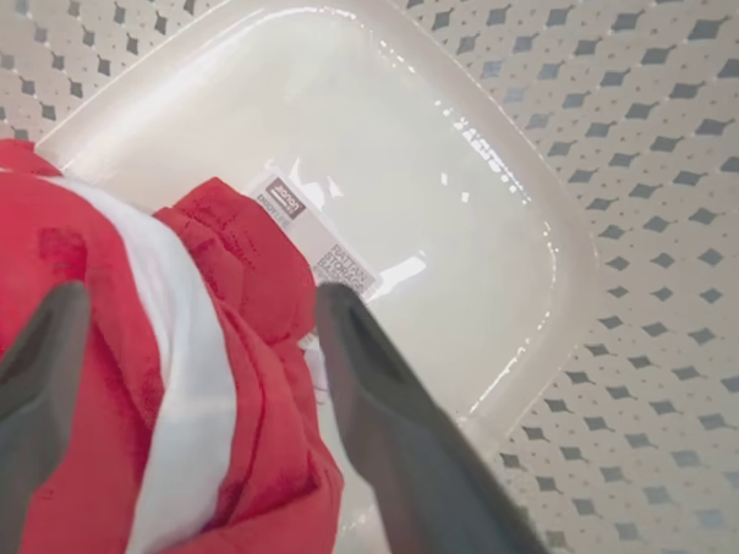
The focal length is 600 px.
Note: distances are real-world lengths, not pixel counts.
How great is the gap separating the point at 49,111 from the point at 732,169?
210 mm

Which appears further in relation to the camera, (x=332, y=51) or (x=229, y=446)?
(x=332, y=51)

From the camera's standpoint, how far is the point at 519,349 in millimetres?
242

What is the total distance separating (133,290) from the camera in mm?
116

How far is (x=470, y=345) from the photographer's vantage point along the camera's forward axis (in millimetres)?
242

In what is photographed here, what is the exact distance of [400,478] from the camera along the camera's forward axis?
7.5 centimetres

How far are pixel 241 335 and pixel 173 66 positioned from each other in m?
0.129

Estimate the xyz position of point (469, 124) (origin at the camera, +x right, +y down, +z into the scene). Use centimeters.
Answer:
(3.7, -5.9, 24.1)

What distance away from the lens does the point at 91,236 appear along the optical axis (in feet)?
0.381

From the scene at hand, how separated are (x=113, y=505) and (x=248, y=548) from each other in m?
0.030

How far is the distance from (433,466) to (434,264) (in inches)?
6.78

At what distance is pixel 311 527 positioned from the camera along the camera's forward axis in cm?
13.5

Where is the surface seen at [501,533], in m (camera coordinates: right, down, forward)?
(0.013, 0.026, 0.066)

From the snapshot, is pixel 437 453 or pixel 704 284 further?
pixel 704 284

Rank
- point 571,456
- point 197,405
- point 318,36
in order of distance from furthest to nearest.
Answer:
point 318,36 > point 571,456 > point 197,405

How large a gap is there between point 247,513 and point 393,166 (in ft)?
0.490

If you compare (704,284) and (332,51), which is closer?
(704,284)

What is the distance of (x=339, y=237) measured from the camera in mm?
234

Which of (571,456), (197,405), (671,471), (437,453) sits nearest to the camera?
(437,453)

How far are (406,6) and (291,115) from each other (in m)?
0.056

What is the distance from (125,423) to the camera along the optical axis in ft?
0.387

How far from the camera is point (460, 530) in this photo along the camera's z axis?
6.8 centimetres

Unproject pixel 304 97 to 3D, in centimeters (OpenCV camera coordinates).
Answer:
(-2.4, -7.0, 23.0)
